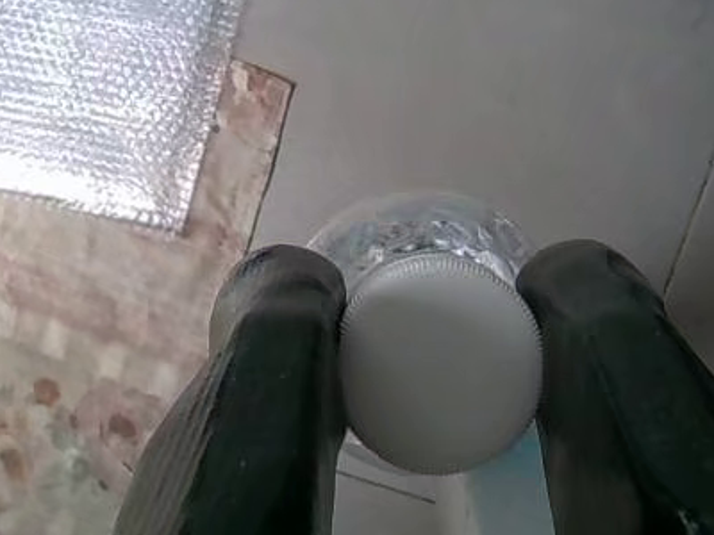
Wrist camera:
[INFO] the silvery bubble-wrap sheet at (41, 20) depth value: 23.5 inches
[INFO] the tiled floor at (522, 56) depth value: 23.1 inches
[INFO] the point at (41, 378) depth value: 26.8 inches
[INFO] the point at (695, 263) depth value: 24.0 inches
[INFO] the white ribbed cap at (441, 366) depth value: 3.4 inches
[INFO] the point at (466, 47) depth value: 23.2 inches
